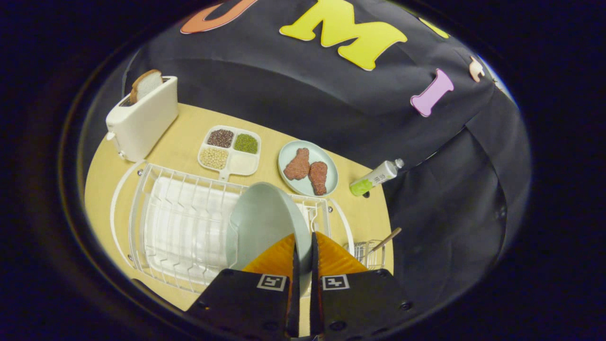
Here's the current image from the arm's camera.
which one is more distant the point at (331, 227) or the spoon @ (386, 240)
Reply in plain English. I'd go with the point at (331, 227).
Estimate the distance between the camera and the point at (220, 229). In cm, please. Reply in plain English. The point at (220, 229) sits about 26.4cm away.
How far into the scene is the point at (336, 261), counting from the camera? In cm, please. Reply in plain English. 8.9cm.
